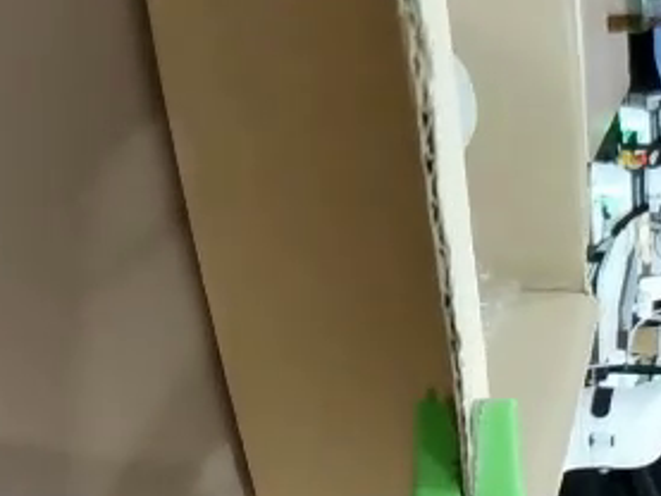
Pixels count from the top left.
depth at the surface at 60,182 - 23.3cm
the surface at 519,51 camera distance - 45.2cm
range offset the surface at 626,208 behind the surface at 77,244 - 200.6cm
the surface at 25,225 observed depth - 22.3cm
the surface at 44,79 to the surface at 519,51 dist - 29.5cm
